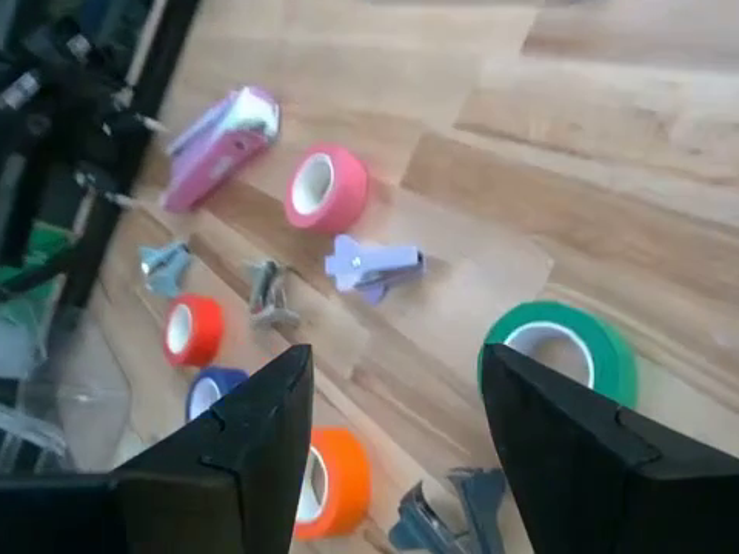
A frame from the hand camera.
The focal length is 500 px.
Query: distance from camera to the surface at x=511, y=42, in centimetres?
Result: 28.6 cm.
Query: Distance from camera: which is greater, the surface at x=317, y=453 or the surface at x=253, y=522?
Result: The surface at x=317, y=453.
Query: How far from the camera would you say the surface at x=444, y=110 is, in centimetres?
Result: 31.0 cm.
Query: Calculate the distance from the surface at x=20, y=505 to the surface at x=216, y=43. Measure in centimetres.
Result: 63.0 cm.
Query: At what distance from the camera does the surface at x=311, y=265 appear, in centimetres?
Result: 36.6 cm.
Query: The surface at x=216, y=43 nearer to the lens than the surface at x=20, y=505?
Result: No.
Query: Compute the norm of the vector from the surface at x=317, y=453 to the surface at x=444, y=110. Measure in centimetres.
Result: 22.1 cm.
